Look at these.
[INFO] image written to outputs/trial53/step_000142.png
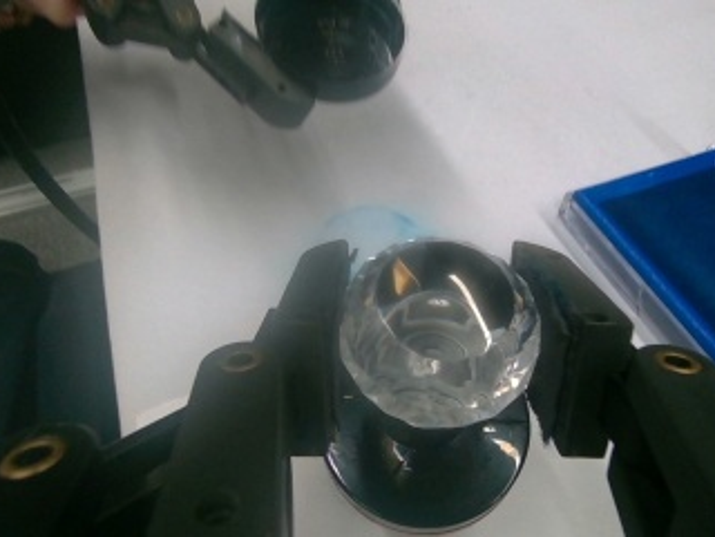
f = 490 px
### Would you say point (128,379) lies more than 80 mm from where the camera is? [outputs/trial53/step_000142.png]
Yes.

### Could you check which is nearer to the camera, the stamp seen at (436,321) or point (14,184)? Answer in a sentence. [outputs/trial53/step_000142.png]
For the stamp seen at (436,321) versus point (14,184), closer to the camera is the stamp seen at (436,321).

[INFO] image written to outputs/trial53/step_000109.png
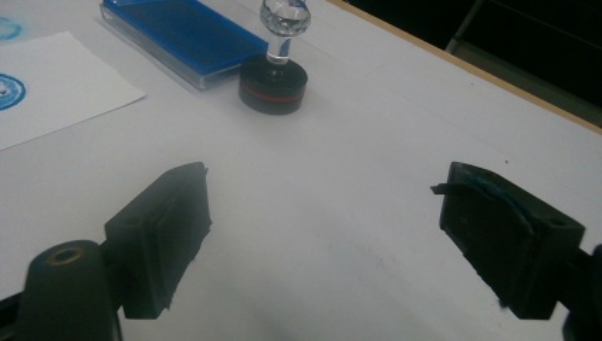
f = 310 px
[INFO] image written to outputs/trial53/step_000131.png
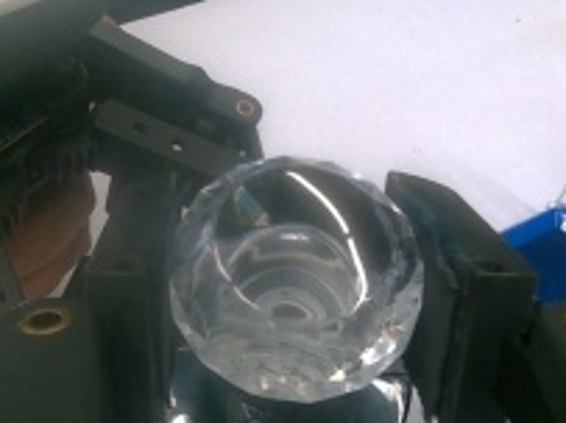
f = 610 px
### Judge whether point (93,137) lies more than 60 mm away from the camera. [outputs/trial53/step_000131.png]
Yes.

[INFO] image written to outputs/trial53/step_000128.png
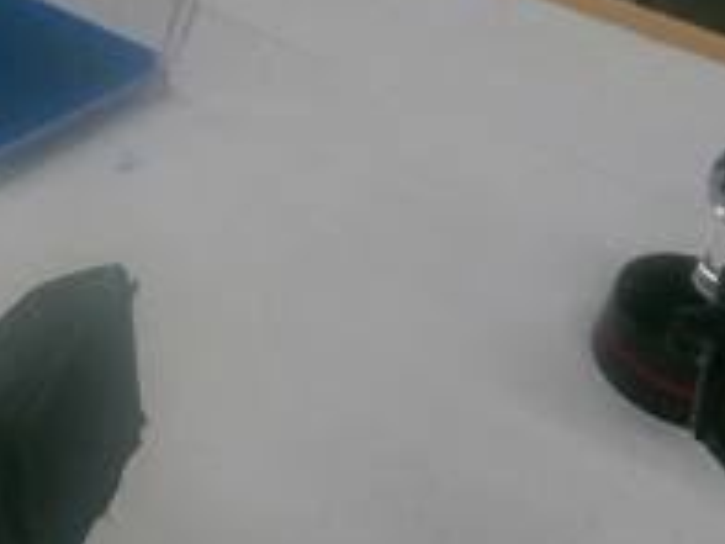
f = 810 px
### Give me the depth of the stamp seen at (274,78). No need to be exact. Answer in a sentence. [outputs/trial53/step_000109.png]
The estimated depth of the stamp seen at (274,78) from the camera is 226 mm.

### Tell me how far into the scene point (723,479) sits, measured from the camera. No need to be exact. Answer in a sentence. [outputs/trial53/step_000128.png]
The z-distance from the camera to point (723,479) is 216 mm.

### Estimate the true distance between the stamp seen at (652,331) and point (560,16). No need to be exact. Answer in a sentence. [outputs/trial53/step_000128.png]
The direct distance between the stamp seen at (652,331) and point (560,16) works out to 260 mm.

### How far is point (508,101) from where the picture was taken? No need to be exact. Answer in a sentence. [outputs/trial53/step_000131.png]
The camera is separated from point (508,101) by 354 mm.

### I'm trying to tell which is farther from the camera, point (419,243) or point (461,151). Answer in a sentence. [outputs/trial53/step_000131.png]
Comparing how far point (419,243) and point (461,151) are from the camera, the farther is point (461,151).

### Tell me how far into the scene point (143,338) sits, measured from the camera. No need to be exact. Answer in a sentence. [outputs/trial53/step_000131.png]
Looking through the camera, point (143,338) is about 76 mm away.

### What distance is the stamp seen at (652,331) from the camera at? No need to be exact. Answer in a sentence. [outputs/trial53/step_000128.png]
The stamp seen at (652,331) sits 226 mm from the camera.

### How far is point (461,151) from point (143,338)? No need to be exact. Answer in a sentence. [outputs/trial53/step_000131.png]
The 3D distance between point (461,151) and point (143,338) comes to 273 mm.

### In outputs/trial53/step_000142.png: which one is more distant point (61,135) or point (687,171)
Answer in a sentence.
Looking at point (61,135) and point (687,171), the one further back is point (61,135).

